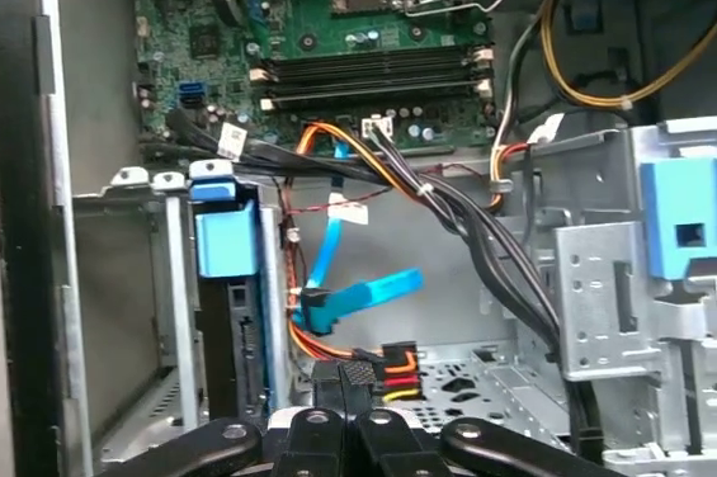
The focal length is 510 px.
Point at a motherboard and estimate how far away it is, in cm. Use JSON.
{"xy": [301, 1], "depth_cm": 35.2}
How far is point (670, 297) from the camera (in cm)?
19.7
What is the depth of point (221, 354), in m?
0.212
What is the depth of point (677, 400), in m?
0.198
